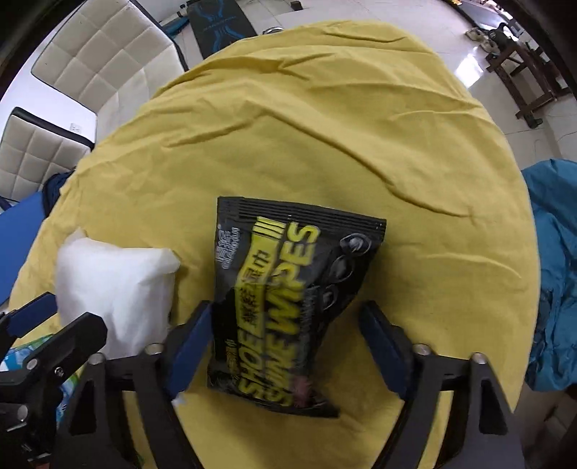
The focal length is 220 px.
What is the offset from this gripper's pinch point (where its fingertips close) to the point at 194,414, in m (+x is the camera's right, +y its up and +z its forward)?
(-0.075, -0.101, 0.001)

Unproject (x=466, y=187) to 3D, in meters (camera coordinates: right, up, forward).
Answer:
(0.098, 0.031, 0.088)

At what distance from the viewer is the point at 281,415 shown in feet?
0.385

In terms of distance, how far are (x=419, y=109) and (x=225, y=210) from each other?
12.0 cm

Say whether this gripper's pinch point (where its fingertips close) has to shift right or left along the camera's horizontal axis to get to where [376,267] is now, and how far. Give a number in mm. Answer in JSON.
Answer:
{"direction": "right", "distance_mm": 41}

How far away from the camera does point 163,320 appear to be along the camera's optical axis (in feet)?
0.355

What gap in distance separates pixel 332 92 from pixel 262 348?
135 millimetres

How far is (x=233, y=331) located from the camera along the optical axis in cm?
9.8

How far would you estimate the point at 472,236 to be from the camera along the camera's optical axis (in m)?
0.087

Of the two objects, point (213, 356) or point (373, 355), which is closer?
point (373, 355)

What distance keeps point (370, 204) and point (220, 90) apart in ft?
0.360

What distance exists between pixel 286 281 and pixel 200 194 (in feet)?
0.217

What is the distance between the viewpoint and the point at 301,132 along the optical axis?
10.0 centimetres

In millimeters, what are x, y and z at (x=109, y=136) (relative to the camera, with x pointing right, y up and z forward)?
(-146, 90, 124)

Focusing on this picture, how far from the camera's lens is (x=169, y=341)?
0.072 m

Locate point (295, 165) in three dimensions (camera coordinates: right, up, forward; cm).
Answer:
(0.5, 3.8, 10.2)

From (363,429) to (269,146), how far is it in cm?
18.7

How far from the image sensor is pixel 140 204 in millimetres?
116

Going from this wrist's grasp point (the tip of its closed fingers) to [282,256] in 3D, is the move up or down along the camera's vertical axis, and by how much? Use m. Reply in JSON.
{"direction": "up", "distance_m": 0.032}

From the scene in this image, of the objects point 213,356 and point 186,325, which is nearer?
point 186,325

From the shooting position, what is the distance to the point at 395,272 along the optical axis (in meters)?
0.095

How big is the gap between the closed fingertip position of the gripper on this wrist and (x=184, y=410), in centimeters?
13.2

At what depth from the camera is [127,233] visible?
0.119m

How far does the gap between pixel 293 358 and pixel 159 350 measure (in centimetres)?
5.8
